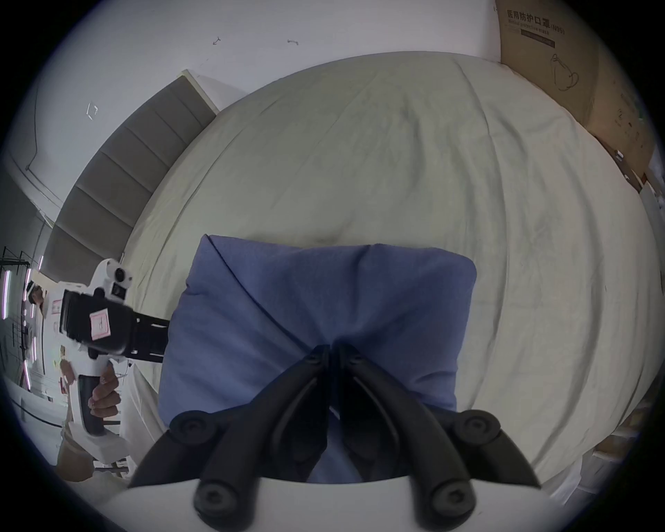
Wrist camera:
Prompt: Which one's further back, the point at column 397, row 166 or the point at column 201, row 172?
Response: That would be the point at column 201, row 172.

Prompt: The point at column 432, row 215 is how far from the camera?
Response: The depth is 142 millimeters.

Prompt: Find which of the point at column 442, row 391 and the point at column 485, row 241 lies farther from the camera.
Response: The point at column 485, row 241, I'd say.

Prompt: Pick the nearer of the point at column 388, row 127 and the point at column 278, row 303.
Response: That would be the point at column 278, row 303.

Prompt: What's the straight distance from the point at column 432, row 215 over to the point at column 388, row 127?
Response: Roughly 150 millimeters in a straight line.

